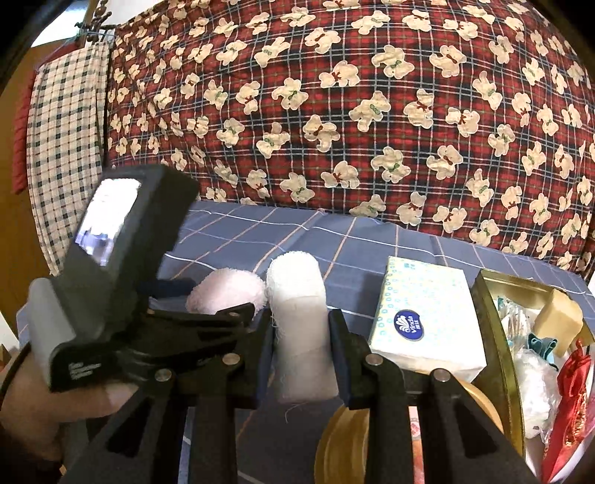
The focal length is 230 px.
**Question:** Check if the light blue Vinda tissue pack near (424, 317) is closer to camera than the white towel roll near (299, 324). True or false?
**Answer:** False

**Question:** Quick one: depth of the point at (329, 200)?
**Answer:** 467 millimetres

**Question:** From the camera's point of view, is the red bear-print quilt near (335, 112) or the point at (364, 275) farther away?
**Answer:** The red bear-print quilt near (335, 112)

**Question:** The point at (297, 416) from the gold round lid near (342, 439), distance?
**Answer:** 61 millimetres

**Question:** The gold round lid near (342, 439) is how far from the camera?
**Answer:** 84 millimetres

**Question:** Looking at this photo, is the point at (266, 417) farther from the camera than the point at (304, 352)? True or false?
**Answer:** True

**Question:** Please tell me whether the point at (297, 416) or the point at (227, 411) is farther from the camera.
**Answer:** The point at (297, 416)

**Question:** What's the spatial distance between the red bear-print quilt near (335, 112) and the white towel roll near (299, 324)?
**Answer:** 395 millimetres

